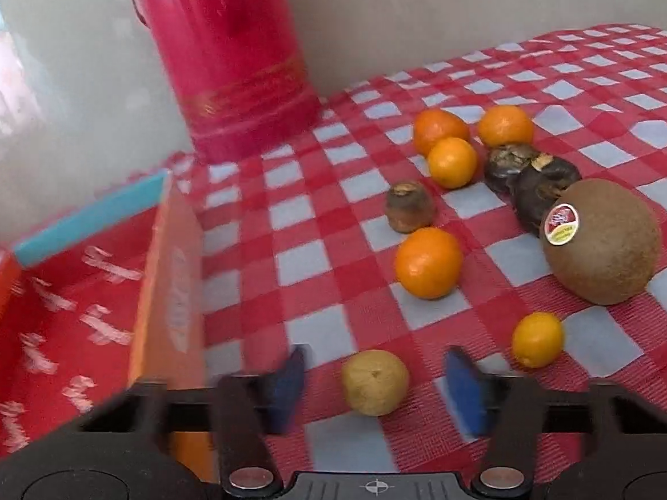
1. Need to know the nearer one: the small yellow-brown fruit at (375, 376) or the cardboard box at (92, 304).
the small yellow-brown fruit
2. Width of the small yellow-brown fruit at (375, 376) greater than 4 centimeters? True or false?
false
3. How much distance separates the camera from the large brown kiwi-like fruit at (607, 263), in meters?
~0.155 meters
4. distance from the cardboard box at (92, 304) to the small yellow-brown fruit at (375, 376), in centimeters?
~23.7 centimeters
